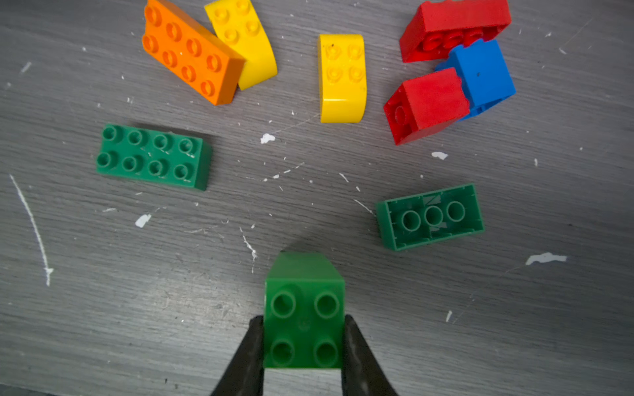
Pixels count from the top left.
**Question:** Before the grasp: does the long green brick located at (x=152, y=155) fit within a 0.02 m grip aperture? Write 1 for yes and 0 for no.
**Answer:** 0

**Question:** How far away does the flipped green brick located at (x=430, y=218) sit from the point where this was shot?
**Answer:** 0.152 m

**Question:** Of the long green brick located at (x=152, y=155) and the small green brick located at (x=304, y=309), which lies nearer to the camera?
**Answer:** the small green brick

